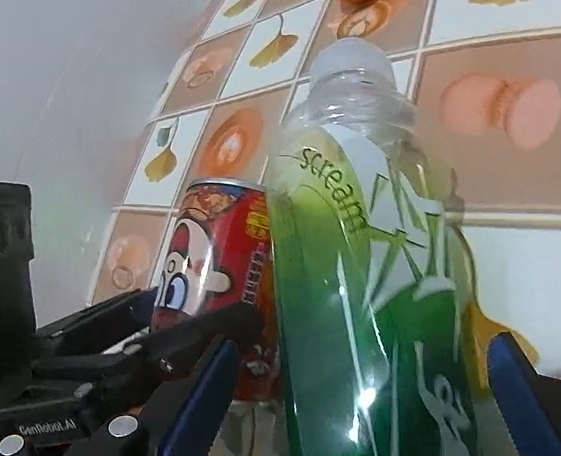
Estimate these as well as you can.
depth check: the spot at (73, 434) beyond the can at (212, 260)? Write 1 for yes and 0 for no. 0
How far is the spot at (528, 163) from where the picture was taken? 14.0cm
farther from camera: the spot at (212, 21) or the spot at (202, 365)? the spot at (212, 21)
